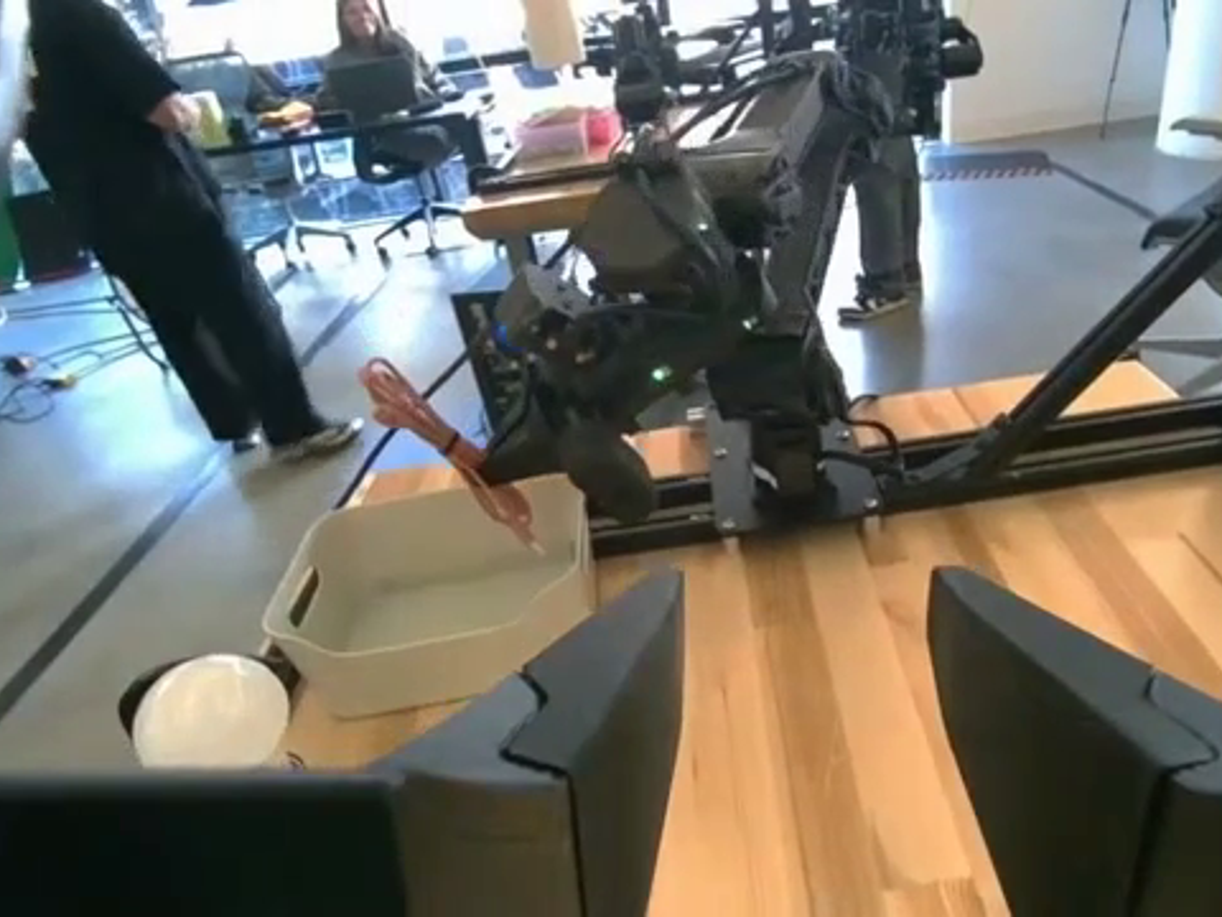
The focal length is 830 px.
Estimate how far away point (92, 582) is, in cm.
225.8
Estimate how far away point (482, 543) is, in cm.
61.9
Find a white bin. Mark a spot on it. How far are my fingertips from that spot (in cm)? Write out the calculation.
Where the fingertips would meet: at (812, 610), depth: about 11.0 cm
White bin: at (444, 602), depth: about 61.0 cm
Ahead = object depth - fingertip depth = 61.0 - 11.0 = 50.0 cm
Right of the fingertips: about -22.6 cm
Down from the fingertips: about 8.2 cm
Straight-line distance = sqrt(ahead^2 + right^2 + down^2) = sqrt(50.0^2 + (-22.6)^2 + 8.2^2) = 55.5 cm
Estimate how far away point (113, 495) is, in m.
2.666
